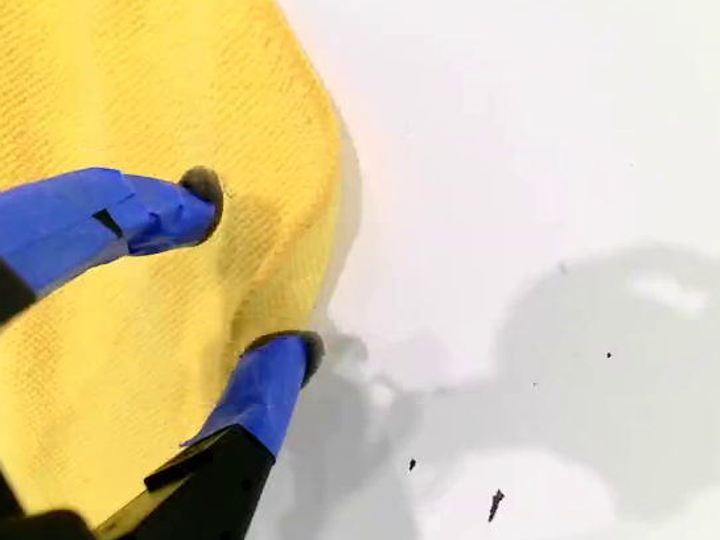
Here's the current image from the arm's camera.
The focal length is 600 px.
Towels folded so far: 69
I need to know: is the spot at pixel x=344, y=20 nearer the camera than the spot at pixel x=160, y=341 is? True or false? True
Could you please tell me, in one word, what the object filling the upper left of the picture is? Towel
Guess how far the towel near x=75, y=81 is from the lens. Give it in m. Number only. 0.179
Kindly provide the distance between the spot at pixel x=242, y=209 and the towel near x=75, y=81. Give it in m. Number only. 0.069
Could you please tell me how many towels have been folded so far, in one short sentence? So far, 69 towels have been folded.
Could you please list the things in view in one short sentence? A yellow cloth, two gripper fingers wrapped in blue tape, and a white surface with a few dark specks are in view.
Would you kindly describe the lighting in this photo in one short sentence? The lighting is bright, with soft grey shadows falling on the white surface.
